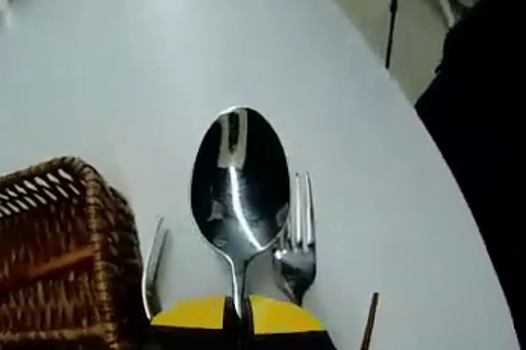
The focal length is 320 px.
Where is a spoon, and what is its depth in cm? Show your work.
Location: (241, 178)
Opposite edges: (193, 213), (287, 213)
Size in pixels = 287 - 193 = 94 px
True size ≈ 3.8 cm
Depth = focal length × true size / size in pixels = 320 × 3.8 / 94 = 12.9 cm
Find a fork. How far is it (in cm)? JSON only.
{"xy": [294, 255], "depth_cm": 18.0}
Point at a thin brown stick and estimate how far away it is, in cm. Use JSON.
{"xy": [369, 326], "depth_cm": 15.5}
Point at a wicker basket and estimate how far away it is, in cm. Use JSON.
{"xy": [15, 273], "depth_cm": 17.3}
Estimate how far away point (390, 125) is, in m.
0.224
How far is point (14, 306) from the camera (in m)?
0.160
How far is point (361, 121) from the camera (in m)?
0.226
